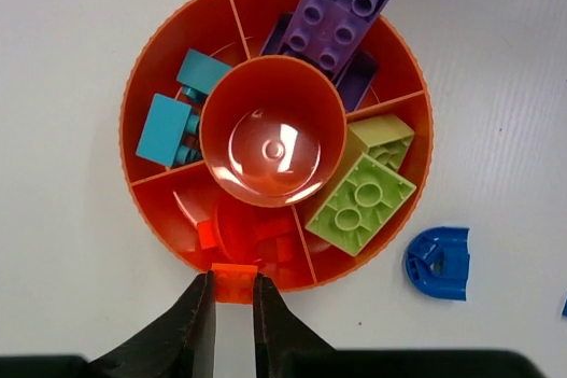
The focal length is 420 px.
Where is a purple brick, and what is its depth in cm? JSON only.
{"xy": [338, 9], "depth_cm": 17.4}
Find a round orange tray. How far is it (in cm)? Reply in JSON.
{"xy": [295, 253], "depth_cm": 23.4}
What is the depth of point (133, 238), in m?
0.30
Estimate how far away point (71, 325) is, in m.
0.32
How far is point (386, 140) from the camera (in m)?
0.20
